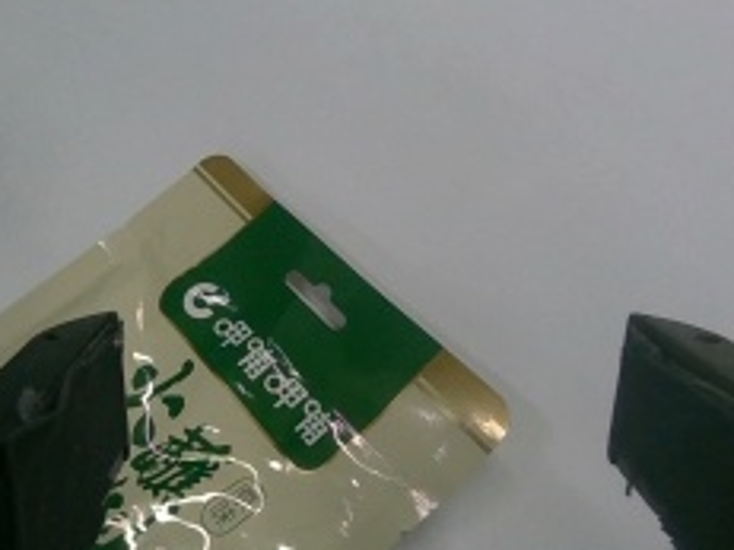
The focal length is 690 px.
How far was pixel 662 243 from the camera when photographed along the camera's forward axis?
0.698 feet

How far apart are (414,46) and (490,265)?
95 mm

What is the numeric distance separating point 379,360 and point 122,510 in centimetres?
7.5

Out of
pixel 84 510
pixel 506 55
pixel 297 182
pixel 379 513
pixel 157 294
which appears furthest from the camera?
pixel 506 55

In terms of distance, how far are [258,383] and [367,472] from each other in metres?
0.038

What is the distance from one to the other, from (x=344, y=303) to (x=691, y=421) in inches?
4.67

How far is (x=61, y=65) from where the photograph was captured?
0.258 meters

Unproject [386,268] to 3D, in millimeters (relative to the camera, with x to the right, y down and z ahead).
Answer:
(5, -2, 210)

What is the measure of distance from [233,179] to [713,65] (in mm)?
167

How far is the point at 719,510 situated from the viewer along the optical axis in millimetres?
76

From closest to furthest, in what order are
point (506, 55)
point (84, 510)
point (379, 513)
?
1. point (84, 510)
2. point (379, 513)
3. point (506, 55)

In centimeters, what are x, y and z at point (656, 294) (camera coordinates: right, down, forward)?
(8.2, 0.6, 20.4)

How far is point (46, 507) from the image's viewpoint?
0.067 meters

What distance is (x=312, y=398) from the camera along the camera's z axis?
179mm

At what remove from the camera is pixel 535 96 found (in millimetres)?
243

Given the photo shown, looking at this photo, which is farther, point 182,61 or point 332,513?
point 182,61

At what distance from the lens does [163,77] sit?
0.831 feet

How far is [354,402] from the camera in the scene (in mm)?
177

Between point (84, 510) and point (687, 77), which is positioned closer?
point (84, 510)

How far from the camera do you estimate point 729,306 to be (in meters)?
0.202

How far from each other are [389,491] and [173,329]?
77mm

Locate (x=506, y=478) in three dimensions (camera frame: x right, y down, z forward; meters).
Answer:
(0.036, 0.052, 0.178)

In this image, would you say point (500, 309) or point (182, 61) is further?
point (182, 61)
